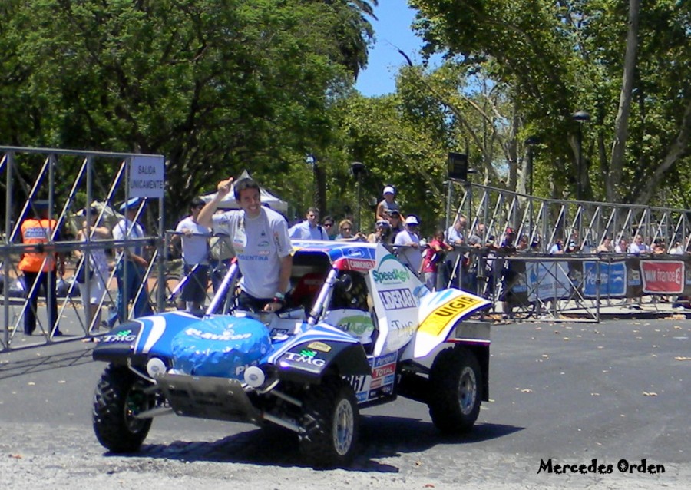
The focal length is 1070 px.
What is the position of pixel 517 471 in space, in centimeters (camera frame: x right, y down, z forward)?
(121, 159, 753)

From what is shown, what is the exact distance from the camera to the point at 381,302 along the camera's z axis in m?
8.25

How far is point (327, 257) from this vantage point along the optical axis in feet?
26.9

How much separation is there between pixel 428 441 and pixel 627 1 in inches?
1174

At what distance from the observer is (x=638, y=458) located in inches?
316

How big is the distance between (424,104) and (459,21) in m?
20.0

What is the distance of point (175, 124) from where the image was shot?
3619 centimetres

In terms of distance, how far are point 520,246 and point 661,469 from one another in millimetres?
13030

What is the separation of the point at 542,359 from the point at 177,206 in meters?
26.8

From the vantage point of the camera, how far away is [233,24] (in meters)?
34.9

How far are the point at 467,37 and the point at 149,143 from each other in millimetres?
11371

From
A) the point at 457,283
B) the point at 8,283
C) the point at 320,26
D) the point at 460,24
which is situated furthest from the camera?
the point at 320,26

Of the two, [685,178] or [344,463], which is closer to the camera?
[344,463]

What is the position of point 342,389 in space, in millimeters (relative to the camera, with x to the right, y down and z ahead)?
(-18, 976, 7234)

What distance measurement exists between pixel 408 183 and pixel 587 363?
46.1 m

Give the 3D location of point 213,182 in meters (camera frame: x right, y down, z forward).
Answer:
(-4.93, -2.33, 39.94)

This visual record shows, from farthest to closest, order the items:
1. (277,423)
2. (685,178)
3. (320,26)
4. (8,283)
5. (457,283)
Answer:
1. (685,178)
2. (320,26)
3. (457,283)
4. (8,283)
5. (277,423)

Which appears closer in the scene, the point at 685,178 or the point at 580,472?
the point at 580,472

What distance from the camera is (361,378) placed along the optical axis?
25.8ft

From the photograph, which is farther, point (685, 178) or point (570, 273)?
point (685, 178)

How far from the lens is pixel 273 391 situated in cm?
699

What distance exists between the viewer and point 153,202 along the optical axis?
86.6 feet

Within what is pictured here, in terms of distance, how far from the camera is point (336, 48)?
44438 mm
